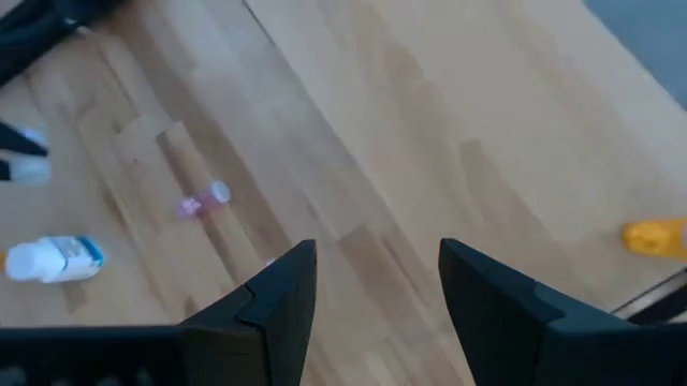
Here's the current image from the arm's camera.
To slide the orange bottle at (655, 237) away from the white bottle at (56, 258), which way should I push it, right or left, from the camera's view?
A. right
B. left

A

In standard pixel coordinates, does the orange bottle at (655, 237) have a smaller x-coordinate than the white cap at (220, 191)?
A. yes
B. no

B

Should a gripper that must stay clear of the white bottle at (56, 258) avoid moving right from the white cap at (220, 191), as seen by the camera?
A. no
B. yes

A

